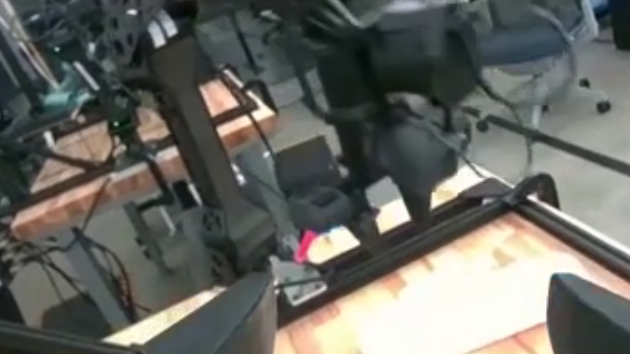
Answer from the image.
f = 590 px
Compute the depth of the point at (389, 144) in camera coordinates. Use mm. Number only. 467
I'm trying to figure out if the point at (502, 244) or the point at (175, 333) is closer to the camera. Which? point at (175, 333)
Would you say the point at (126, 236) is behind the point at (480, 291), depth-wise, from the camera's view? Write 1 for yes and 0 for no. 1
